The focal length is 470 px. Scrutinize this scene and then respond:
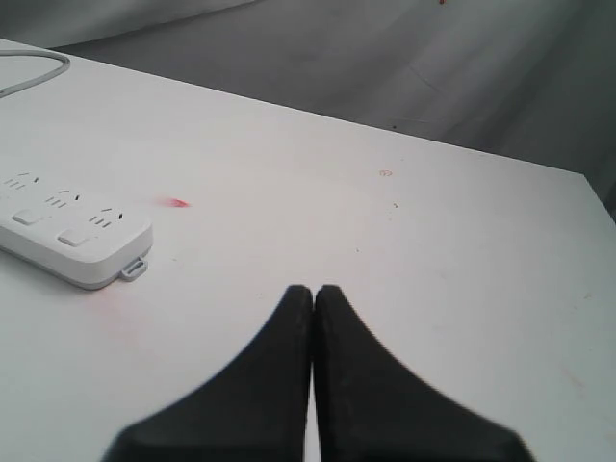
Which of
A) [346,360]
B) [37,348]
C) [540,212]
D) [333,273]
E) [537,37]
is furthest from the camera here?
[537,37]

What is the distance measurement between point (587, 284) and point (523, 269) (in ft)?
0.207

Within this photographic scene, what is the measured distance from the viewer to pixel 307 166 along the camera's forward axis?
55.5cm

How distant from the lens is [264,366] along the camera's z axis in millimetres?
77

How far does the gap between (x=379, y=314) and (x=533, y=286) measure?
0.166m

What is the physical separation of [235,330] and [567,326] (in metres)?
0.278

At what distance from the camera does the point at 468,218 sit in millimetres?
521

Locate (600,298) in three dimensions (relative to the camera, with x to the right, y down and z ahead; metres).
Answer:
(0.270, 0.081, 0.443)

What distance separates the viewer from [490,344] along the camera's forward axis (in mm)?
369

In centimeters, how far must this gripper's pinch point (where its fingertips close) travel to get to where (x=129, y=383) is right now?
21.0

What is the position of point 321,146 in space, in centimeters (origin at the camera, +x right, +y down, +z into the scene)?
(1.9, -8.3, 60.5)

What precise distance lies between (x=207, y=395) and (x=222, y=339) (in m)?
0.270

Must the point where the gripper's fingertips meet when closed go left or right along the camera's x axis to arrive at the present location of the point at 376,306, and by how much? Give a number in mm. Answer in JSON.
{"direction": "right", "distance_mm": 54}

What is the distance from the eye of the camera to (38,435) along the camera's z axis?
0.253 meters

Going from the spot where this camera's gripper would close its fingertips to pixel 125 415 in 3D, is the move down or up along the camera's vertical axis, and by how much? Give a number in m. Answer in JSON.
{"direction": "down", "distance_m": 0.081}

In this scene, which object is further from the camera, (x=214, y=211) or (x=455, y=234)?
(x=455, y=234)

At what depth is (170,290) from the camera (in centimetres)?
35.5

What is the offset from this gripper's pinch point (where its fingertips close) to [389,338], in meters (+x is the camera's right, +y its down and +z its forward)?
(0.060, 0.061, 0.235)

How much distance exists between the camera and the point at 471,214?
0.530 meters

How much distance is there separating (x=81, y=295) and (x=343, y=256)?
0.212 m

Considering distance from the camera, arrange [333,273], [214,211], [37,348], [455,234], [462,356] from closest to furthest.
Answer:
[37,348] → [462,356] → [333,273] → [214,211] → [455,234]

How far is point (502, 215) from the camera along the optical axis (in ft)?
1.776

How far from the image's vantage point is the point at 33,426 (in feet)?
0.839

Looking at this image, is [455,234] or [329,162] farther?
[329,162]

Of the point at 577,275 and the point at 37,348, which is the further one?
the point at 577,275

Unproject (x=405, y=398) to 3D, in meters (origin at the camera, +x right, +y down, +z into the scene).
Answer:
(0.014, 0.026, 0.067)

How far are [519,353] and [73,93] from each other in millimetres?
571
